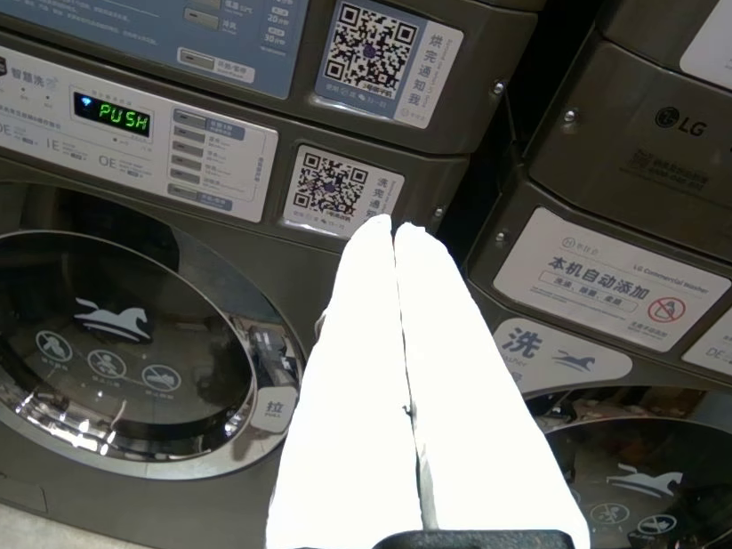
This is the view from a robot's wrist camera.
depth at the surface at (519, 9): 0.452 meters
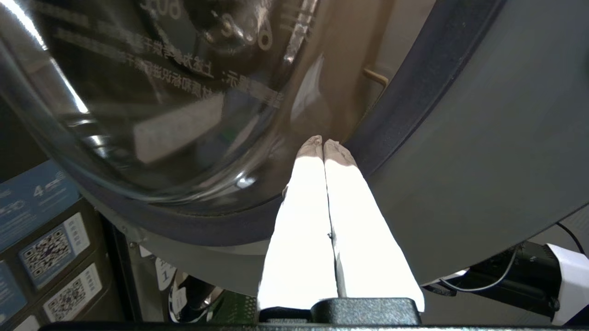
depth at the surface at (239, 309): 1.432 meters
